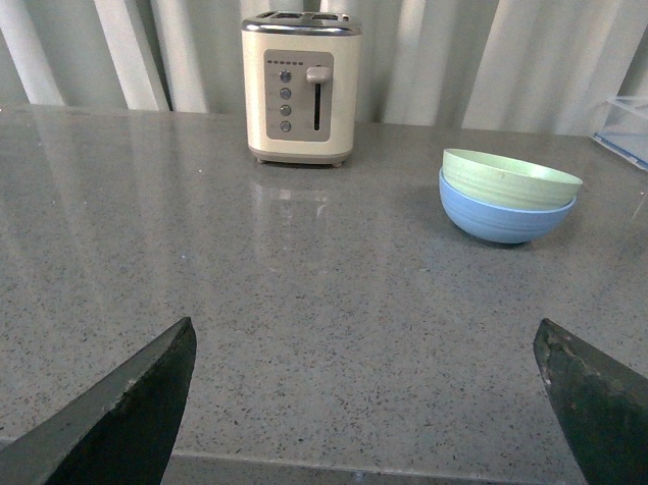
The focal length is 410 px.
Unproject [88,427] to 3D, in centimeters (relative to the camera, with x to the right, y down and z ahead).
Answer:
(-3.7, 2.9, 6.4)

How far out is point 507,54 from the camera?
71.0cm

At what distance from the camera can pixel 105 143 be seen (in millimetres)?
644

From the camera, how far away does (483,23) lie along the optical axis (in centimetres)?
69.7

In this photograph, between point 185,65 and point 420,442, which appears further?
point 185,65

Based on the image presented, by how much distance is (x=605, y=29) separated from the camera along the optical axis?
68.0cm

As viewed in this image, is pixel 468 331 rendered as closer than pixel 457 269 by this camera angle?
Yes

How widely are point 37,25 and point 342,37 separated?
2.056 feet

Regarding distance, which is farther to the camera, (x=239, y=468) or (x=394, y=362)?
(x=394, y=362)

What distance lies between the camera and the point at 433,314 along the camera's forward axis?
324 millimetres

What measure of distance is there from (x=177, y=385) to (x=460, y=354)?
0.244 metres

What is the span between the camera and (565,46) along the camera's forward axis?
2.350ft

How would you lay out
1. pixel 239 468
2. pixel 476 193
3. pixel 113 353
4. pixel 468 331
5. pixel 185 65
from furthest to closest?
pixel 185 65, pixel 476 193, pixel 468 331, pixel 113 353, pixel 239 468

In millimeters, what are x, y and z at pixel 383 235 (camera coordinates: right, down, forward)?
(62, -7, 424)

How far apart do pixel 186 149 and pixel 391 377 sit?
50.1 cm

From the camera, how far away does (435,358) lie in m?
0.284

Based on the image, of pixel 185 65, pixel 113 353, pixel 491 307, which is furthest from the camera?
pixel 185 65

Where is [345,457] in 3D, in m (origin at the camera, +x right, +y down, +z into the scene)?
(0.012, 0.118, 0.220)

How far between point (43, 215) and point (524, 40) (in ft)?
2.513

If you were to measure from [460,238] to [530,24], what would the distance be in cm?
48.9

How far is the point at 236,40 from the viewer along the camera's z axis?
29.29 inches

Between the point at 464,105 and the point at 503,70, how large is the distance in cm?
8.5

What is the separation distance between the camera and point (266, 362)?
275 mm
